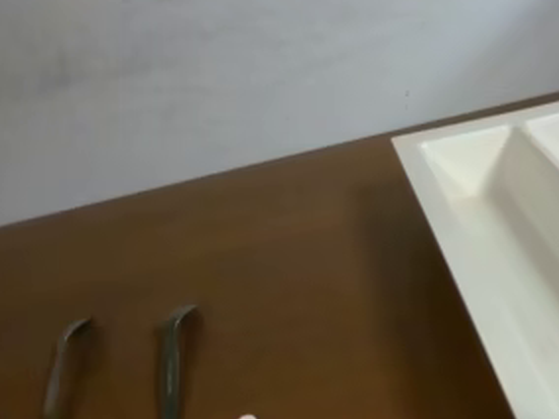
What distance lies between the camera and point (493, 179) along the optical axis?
46.7cm

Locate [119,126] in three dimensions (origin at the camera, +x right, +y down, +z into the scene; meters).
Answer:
(-0.142, -0.073, 0.599)

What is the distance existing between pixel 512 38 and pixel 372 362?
1.243 ft

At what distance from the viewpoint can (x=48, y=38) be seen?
22.07 inches

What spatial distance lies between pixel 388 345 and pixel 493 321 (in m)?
0.089

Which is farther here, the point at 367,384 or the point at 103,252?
the point at 103,252

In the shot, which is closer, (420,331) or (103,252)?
(420,331)

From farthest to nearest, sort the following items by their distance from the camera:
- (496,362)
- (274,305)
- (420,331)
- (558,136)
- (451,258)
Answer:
1. (558,136)
2. (274,305)
3. (420,331)
4. (451,258)
5. (496,362)

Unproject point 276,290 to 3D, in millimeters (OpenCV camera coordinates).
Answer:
(-1, 55, 435)

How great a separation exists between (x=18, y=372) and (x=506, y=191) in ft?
1.172

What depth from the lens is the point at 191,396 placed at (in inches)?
14.31

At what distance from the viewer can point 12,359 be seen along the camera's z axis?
1.444ft

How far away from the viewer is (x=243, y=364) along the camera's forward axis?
1.234 ft

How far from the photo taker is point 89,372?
0.406 metres

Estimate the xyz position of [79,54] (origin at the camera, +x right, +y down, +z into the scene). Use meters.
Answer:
(-0.166, -0.130, 0.568)

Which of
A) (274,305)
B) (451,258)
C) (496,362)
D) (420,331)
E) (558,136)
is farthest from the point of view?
(558,136)

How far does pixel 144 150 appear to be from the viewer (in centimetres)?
61.0

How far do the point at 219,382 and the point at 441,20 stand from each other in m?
0.386

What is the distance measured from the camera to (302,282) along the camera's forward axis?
17.10 inches

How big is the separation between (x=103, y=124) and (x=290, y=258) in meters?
0.239

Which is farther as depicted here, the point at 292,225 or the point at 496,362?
the point at 292,225

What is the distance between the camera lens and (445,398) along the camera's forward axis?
313 millimetres

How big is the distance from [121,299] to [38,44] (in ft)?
0.780
